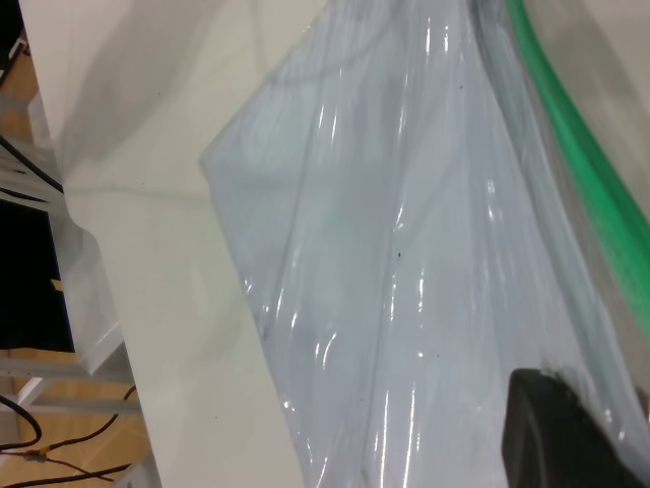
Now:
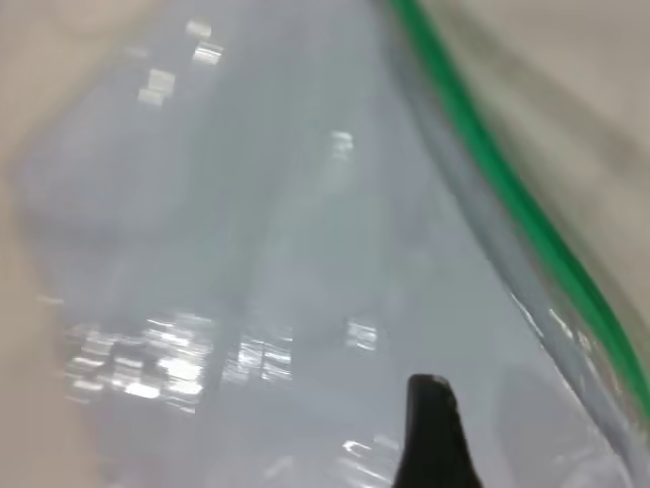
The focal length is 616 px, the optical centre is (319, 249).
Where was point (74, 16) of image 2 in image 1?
[279, 23]
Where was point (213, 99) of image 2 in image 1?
[413, 103]
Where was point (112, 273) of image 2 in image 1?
[298, 269]
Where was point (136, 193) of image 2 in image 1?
[327, 193]
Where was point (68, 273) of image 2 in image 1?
[257, 265]
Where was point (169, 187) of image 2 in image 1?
[360, 189]
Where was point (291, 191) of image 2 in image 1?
[493, 199]
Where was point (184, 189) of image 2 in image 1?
[376, 192]
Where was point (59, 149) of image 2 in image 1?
[256, 148]
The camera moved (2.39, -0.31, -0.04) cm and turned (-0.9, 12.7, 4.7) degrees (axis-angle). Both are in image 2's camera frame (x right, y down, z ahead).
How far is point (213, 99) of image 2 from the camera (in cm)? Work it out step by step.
In image 1: (413, 103)
Lens distortion: small
Without the rotation = (413, 103) rotated by (0.9, -12.7, -4.7) degrees = (263, 92)
Parallax in x = 263 - 213 = 50 px
Pixels from centre = 263 - 319 = -56 px
Depth = (focal length * move right - pixels from centre * move ahead) / parallax = (616 * 2.39 - (-56) * (-0.04)) / 50 = (1472.24 - 2.24) / 50 = 1470 / 50 = 29.4 cm
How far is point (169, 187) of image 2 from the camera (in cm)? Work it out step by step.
In image 1: (360, 189)
Lens distortion: small
Without the rotation = (360, 189) rotated by (0.9, -12.7, -4.7) degrees = (217, 181)
Parallax in x = 217 - 169 = 48 px
Pixels from centre = 217 - 319 = -102 px
Depth = (focal length * move right - pixels from centre * move ahead) / parallax = (616 * 2.39 - (-102) * (-0.04)) / 48 = (1472.24 - 4.08) / 48 = 1468.16 / 48 = 30.6 cm
